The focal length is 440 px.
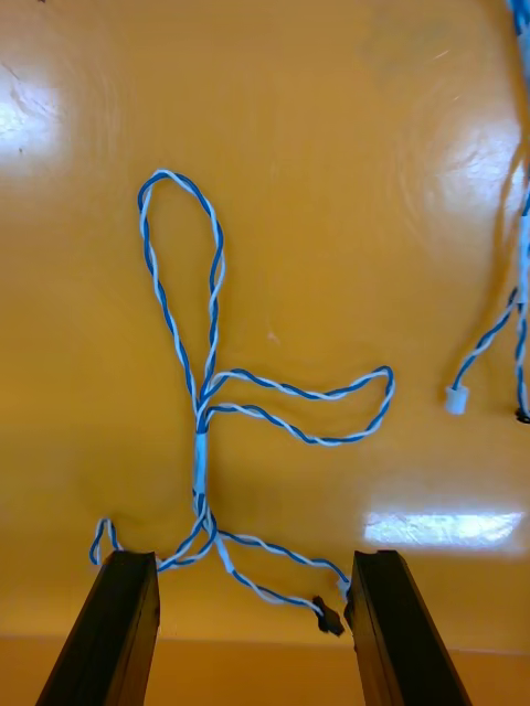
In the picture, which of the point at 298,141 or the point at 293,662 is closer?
the point at 298,141

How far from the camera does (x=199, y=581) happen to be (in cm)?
15.6

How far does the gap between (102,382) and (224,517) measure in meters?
0.06

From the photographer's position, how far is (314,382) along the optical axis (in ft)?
0.43

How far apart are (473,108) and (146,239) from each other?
0.297 feet

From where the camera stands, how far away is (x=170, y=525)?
0.15 meters

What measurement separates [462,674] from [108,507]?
0.491ft

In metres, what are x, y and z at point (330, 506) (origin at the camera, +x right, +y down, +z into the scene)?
(0.025, 0.052, 0.147)

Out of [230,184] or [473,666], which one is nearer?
[230,184]

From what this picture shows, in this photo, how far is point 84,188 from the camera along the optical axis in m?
0.11

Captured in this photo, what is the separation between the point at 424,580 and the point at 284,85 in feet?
0.55

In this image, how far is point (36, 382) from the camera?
0.424ft

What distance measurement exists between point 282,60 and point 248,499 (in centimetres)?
12.7

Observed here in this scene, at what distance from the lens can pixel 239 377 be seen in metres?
0.13

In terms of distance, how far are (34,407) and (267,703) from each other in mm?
129

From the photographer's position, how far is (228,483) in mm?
143

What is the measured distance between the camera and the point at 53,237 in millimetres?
116

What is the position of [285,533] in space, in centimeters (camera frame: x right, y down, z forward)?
(1.0, 6.2, 15.0)

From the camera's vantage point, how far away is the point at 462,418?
13.8 cm

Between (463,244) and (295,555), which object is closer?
(463,244)

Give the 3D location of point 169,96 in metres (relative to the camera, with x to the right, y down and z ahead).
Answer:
(-0.021, -0.063, 0.106)
